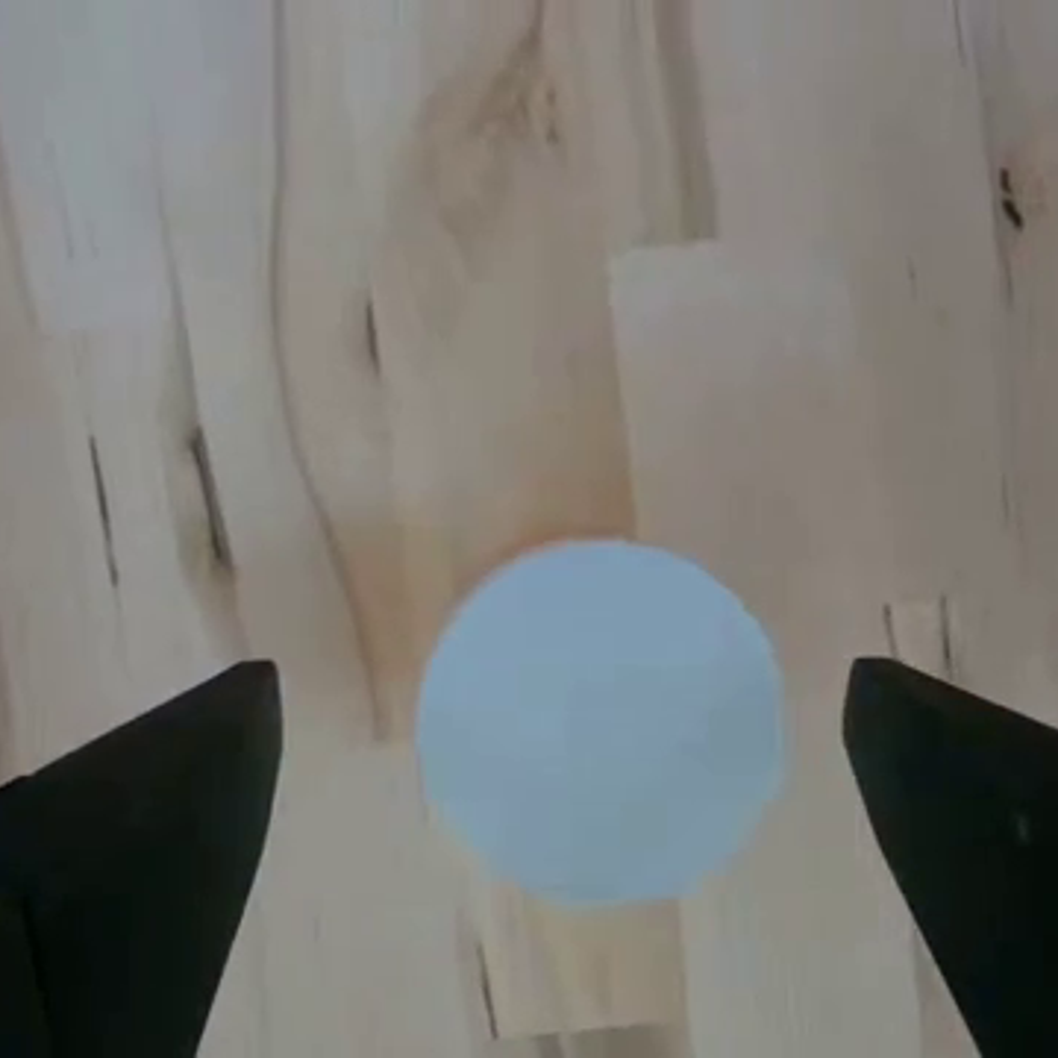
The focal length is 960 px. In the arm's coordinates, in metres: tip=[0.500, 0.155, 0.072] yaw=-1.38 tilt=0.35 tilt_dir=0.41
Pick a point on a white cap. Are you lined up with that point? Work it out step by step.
White cap: pixel (598, 721)
Going straight down, the gripper lands at: (574, 698)
Gap right in the image ~ 0.004 m
Gap up in the image ~ -0.003 m
Image right, in the arm's axes = (cos(yaw), sin(yaw)) = (cos(-1.38), sin(-1.38)) = (0.190, -0.982)
Image up, in the arm's axes = (-sin(yaw), cos(yaw)) = (0.982, 0.190)
Move = gap right * image right + gap up * image up = 0.004 * (0.190, -0.982) + (-0.003) * (0.982, 0.190) = (-0.002, -0.004) m
Goal = tip + move = (0.500, 0.155) + (-0.002, -0.004) = (0.498, 0.151) m
Distance to move = sqrt((-0.002)**2 + (-0.004)**2) = 0.004 m
Lined up (within 0.02 m)? 0.004 < 0.02, so yes
